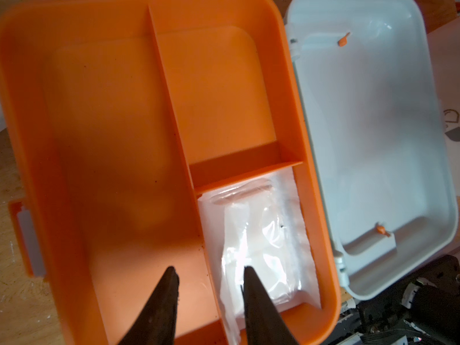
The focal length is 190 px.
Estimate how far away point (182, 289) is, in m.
0.132
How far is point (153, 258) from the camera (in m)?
0.128
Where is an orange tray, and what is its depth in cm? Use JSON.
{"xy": [149, 94], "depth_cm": 12.8}
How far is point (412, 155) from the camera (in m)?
0.198
